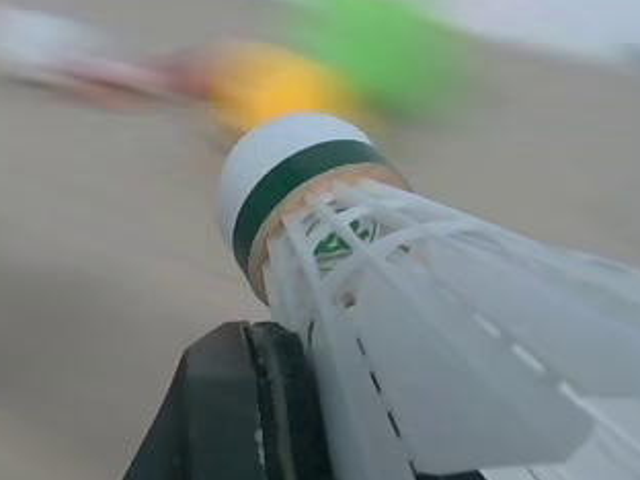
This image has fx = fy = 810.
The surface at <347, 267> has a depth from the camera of 0.09 metres.
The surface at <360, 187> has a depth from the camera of 0.10 metres.
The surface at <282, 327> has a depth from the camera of 0.08 metres.
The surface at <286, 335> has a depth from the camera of 0.08 metres.
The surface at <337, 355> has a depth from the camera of 0.08 metres.
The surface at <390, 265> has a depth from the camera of 0.09 metres.
